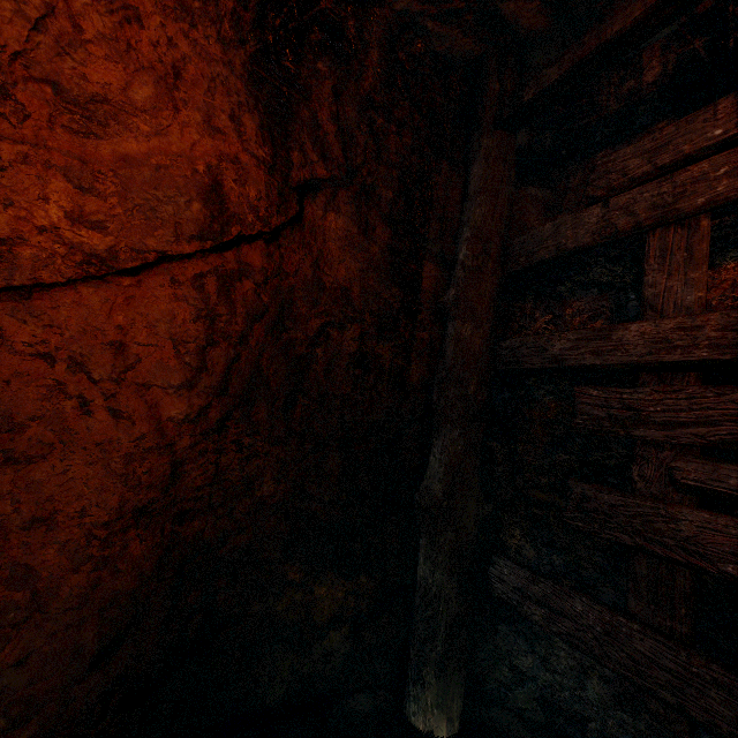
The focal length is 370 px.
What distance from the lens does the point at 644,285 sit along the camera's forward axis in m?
1.83

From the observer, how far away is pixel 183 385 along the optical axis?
5.58 feet

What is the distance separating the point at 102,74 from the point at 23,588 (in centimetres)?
208

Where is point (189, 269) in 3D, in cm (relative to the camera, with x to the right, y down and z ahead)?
(-84, -47, 172)

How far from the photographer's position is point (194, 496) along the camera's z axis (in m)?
1.81

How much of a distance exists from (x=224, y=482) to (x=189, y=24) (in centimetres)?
231

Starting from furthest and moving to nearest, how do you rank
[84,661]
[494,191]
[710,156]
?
[494,191] → [710,156] → [84,661]

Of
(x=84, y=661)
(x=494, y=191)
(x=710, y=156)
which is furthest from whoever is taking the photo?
(x=494, y=191)

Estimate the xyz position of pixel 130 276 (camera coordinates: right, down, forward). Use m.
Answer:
(-1.04, -0.41, 1.61)

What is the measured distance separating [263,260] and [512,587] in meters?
2.29

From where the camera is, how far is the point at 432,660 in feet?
7.32

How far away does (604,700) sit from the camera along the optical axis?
2188 millimetres

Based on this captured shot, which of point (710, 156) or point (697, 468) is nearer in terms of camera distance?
point (697, 468)

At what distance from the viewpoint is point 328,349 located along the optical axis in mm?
2404

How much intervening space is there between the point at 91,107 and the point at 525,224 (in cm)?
270

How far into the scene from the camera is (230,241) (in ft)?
6.04

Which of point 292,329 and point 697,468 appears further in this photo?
point 292,329

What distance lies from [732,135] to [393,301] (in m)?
1.82

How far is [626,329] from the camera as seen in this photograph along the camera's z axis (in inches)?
70.9

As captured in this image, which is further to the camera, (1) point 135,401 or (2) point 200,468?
(2) point 200,468

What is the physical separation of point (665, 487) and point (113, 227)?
2661 mm

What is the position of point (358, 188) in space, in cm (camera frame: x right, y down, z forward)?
(-8, -125, 256)

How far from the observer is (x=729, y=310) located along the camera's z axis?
58.3 inches
